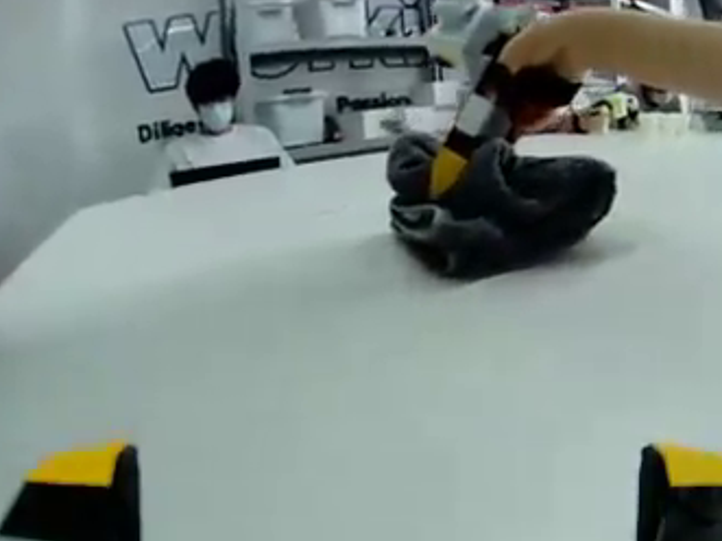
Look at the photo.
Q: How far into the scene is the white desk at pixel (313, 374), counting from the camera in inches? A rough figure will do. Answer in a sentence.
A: The white desk at pixel (313, 374) sits about 10 inches away.
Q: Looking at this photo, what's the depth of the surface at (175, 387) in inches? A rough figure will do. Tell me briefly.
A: 10 inches, roughly.
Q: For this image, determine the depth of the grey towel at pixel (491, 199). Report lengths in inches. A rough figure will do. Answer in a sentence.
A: It's about 15 inches away.
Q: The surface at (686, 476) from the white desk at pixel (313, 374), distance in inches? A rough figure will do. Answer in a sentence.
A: I get 8 inches.
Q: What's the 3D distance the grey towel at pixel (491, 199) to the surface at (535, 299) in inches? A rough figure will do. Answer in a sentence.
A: It's about 5 inches.
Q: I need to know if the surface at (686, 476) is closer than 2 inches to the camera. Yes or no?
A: no
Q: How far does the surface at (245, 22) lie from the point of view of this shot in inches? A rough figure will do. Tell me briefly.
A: About 87 inches.
